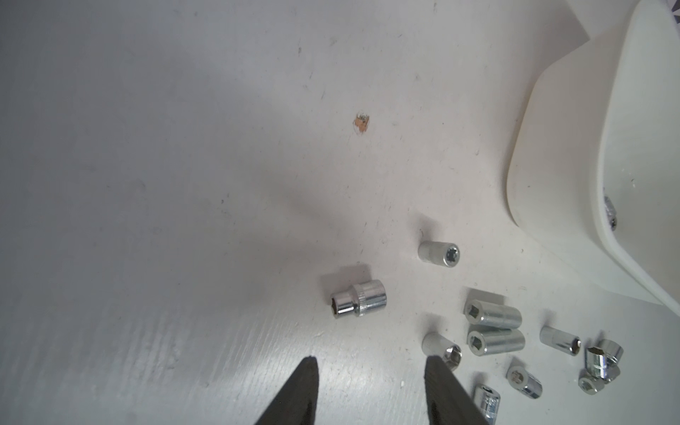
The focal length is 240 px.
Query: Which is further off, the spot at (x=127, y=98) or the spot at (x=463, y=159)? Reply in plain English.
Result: The farther one is the spot at (x=463, y=159).
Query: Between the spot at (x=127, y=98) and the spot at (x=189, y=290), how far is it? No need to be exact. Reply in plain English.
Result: It's about 0.08 meters.
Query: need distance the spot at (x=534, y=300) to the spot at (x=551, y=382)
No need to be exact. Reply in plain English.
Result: Best guess: 0.10 meters.
